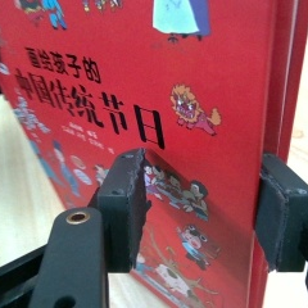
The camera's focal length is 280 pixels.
The distance from the cover seen at (x=112, y=66) to the spot at pixel (x=266, y=175) is 6.2 cm.
Seen from the camera, of the spot at pixel (x=13, y=286) and the cover seen at (x=112, y=66) the further one is the cover seen at (x=112, y=66).
The estimated distance from the spot at pixel (x=203, y=99) to the spot at pixel (x=180, y=190) is 4.0 cm.
Between the spot at pixel (x=288, y=218) and the spot at pixel (x=212, y=176), the lens is nearest to the spot at pixel (x=288, y=218).
Looking at the spot at pixel (x=180, y=190) and the spot at pixel (x=203, y=99), the one further back is the spot at pixel (x=180, y=190).
